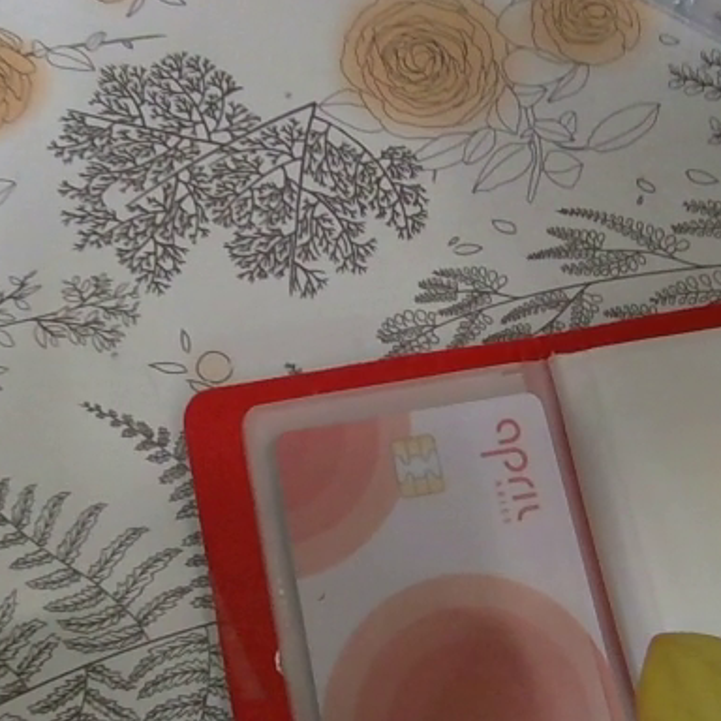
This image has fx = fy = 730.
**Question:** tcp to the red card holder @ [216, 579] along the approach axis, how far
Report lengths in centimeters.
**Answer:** 4.2 centimeters.

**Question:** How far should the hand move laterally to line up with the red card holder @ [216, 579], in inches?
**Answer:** 0.4 inches to the left.

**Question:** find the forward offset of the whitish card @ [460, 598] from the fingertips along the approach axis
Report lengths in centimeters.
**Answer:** 3.8 centimeters.

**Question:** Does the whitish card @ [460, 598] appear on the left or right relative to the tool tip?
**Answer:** Right.

